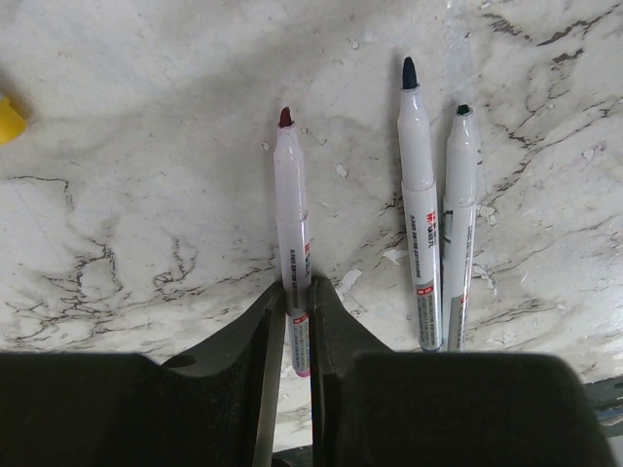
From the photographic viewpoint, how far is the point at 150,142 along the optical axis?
0.102 m

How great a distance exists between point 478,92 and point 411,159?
0.94 inches

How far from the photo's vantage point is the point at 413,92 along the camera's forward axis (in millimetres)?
91

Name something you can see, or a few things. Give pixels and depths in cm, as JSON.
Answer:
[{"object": "pale pen", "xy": [291, 214], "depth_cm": 11.7}]

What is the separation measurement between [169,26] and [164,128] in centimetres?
2.5

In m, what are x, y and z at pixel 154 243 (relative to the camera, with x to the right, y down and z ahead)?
(-0.054, 0.002, 0.127)

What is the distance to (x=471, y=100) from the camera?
10.0 cm

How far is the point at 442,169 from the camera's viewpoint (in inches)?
4.46

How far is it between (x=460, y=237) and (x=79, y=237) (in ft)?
0.406

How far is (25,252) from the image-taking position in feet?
0.412

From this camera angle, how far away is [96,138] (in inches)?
3.92

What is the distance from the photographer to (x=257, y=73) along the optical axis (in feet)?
0.299

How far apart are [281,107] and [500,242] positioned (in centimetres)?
9.5

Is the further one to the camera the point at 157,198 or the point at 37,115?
the point at 157,198

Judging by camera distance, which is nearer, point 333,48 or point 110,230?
point 333,48

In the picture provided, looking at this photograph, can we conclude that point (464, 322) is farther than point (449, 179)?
Yes

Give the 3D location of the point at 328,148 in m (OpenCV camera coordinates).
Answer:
(0.004, -0.025, 0.107)

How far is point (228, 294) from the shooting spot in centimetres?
14.9
